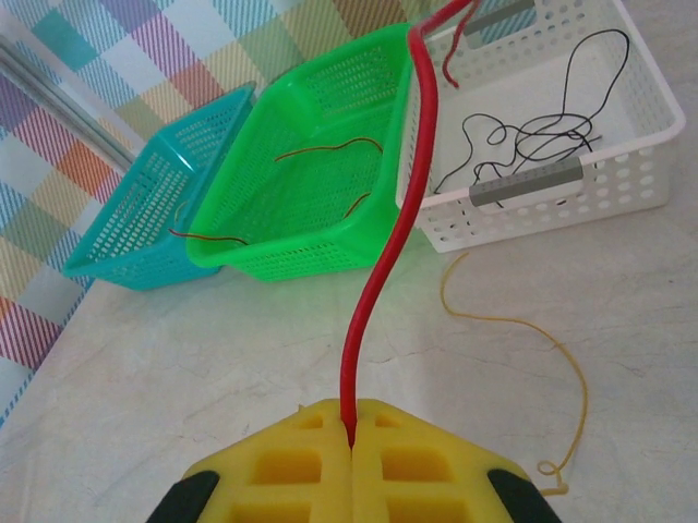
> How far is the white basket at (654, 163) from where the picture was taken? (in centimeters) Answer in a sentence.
The white basket at (654, 163) lies at roughly 29.8 cm from the camera.
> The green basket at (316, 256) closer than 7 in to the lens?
No.
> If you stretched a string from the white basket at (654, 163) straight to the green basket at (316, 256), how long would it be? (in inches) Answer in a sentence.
The Euclidean distance from the white basket at (654, 163) to the green basket at (316, 256) measures 11.3 in.
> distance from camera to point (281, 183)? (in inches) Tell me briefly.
The distance from the camera to point (281, 183) is 24.8 in.
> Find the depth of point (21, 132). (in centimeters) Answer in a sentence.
The estimated depth of point (21, 132) from the camera is 80.2 cm.
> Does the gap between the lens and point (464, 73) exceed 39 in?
No.
